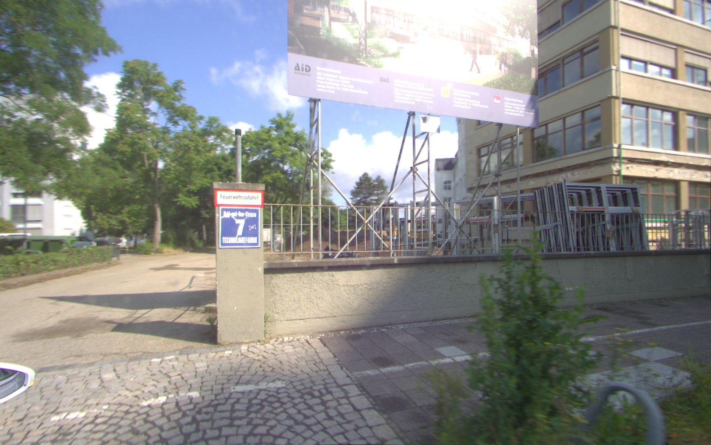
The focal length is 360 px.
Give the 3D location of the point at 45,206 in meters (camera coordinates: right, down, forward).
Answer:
(-42.16, -3.01, 49.43)

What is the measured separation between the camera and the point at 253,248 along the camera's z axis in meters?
4.86

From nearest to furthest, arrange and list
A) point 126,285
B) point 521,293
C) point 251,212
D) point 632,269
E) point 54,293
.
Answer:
point 251,212 < point 521,293 < point 632,269 < point 54,293 < point 126,285

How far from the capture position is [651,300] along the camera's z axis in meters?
7.59

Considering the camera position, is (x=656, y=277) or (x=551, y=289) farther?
(x=656, y=277)

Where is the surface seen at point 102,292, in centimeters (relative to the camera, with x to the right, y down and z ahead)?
(-658, 158, 944)

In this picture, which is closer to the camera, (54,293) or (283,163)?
(54,293)

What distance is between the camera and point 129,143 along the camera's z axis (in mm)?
25555

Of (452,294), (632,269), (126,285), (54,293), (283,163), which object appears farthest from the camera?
(283,163)

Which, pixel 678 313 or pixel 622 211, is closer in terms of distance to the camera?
pixel 678 313

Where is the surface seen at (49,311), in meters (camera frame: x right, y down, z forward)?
(-5.91, 1.52, 7.01)

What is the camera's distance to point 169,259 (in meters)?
24.8

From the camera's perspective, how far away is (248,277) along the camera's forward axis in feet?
15.9

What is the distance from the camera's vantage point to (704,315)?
6745 mm

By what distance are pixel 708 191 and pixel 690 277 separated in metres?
22.1

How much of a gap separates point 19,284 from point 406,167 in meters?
11.6

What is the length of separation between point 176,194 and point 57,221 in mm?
31173

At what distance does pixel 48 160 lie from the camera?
16266mm

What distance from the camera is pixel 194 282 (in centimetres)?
1238

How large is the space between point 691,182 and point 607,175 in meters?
6.94

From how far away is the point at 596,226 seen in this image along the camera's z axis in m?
8.89

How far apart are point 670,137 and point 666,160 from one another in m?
2.11

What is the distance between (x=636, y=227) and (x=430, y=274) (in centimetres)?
511
